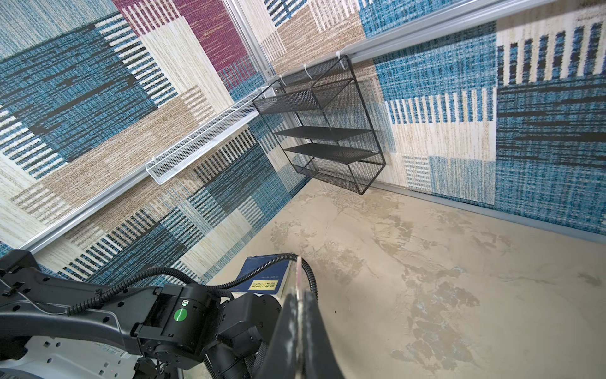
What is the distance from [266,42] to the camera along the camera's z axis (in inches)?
27.31

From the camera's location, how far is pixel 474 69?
36.4 cm

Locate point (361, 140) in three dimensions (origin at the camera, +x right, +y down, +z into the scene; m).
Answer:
(0.178, -0.125, 0.612)

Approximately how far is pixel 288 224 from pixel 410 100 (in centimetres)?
51.0

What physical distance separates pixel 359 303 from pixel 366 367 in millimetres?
104

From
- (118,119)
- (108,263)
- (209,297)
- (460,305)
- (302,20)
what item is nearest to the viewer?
(209,297)

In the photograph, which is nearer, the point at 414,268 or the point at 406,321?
the point at 406,321

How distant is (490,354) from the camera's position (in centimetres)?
31.6

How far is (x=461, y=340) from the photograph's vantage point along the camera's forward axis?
13.38 inches

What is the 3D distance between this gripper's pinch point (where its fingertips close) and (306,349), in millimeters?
30

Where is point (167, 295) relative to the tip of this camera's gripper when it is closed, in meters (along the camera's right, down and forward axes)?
(-0.180, 0.089, 0.198)

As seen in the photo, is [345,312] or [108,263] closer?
[345,312]

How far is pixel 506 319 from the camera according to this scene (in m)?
0.335

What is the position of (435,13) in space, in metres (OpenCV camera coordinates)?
(0.208, -0.248, 0.325)

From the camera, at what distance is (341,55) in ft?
1.549

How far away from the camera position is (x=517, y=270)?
0.371 meters

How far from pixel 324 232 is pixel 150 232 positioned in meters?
0.558

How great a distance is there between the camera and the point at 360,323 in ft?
1.402

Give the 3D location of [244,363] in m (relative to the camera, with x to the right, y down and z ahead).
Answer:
(-0.079, 0.234, 0.301)

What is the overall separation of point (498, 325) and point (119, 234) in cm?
91.4

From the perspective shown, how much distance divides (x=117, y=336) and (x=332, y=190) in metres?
0.657

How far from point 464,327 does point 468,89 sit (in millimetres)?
387

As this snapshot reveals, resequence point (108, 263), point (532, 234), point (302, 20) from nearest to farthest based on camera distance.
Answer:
point (532, 234) < point (302, 20) < point (108, 263)

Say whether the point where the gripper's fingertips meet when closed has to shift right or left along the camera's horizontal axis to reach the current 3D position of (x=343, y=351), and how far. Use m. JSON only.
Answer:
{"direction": "right", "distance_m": 0.085}

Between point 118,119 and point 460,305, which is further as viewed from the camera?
point 118,119

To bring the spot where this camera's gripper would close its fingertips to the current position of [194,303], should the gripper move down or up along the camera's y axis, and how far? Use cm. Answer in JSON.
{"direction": "down", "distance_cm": 10.1}

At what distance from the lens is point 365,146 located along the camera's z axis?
2.027 feet
